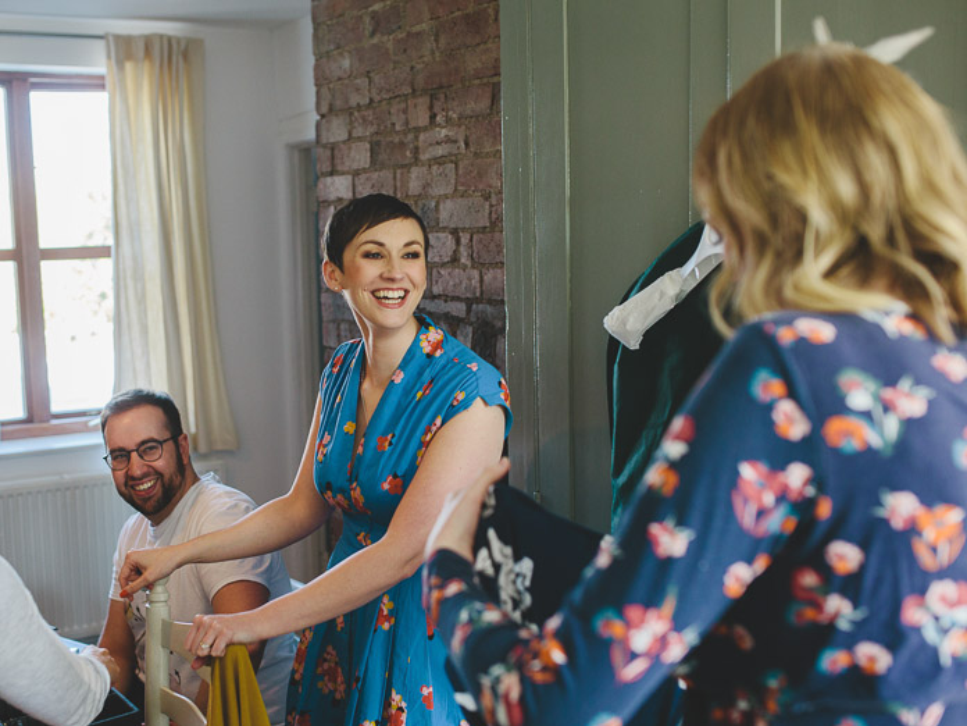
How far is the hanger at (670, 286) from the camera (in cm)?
151.5
